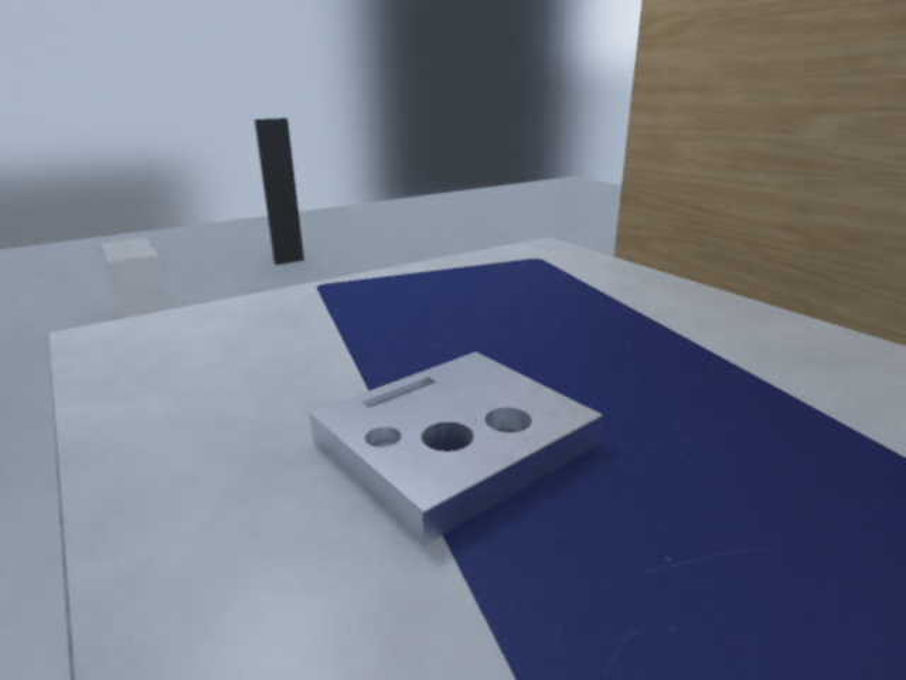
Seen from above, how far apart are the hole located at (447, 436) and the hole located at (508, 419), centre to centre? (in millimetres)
38 millimetres
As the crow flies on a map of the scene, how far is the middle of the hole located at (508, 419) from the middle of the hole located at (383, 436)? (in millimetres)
71 millimetres
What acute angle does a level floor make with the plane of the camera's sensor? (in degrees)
66 degrees
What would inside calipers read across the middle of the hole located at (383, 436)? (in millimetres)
20 millimetres
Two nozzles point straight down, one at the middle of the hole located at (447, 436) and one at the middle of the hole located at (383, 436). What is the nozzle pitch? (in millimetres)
35 millimetres
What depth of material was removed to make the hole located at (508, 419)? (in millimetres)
15 millimetres
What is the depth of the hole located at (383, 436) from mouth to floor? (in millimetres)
8 millimetres
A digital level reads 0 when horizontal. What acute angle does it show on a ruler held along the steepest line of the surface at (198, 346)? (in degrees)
0 degrees
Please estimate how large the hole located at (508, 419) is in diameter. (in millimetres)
27 millimetres
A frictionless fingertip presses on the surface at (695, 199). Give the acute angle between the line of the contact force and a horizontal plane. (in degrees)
0 degrees
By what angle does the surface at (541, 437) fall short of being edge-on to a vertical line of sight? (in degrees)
89 degrees
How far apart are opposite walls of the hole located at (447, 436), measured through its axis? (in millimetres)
29 millimetres
